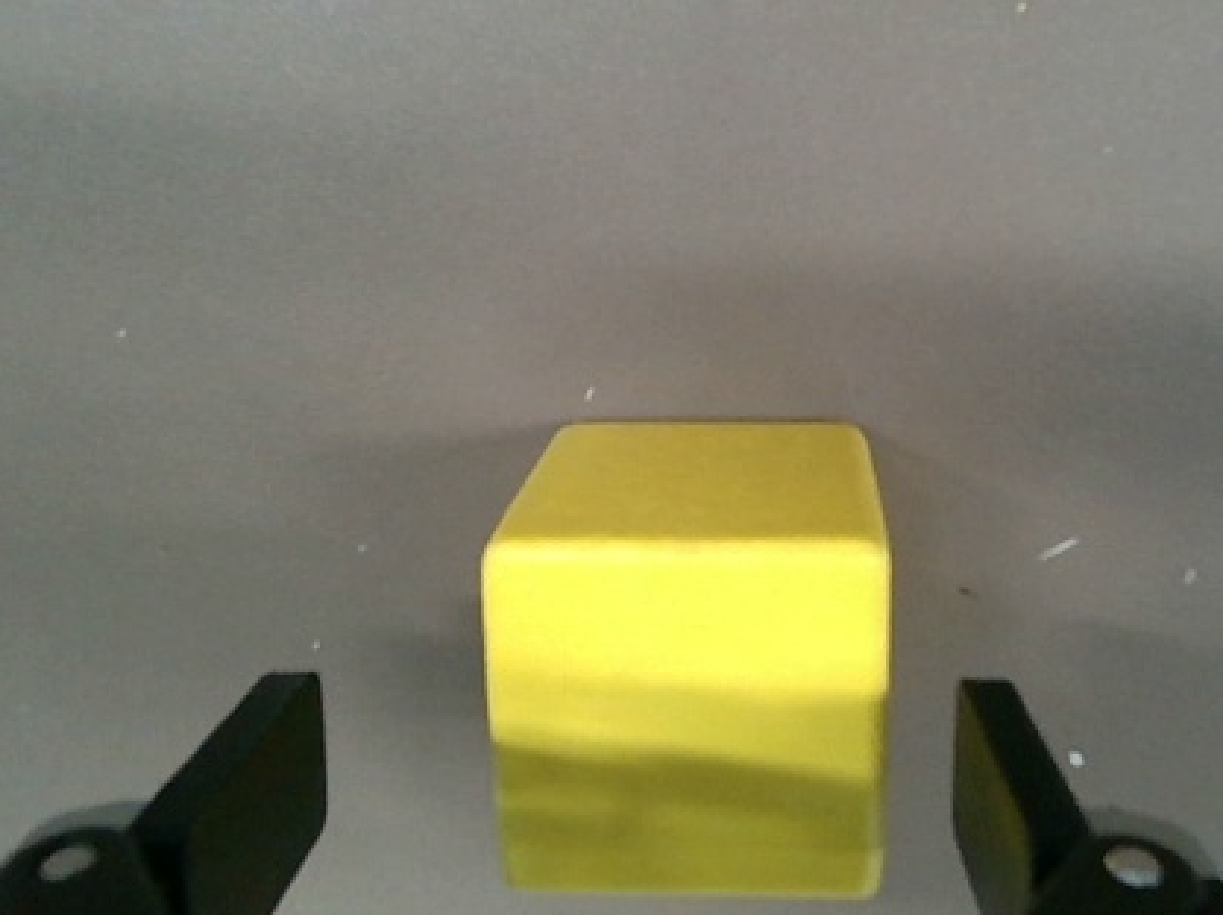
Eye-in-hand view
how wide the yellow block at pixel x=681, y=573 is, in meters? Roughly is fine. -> roughly 0.05 m
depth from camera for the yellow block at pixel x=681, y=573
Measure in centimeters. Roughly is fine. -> roughly 13 cm
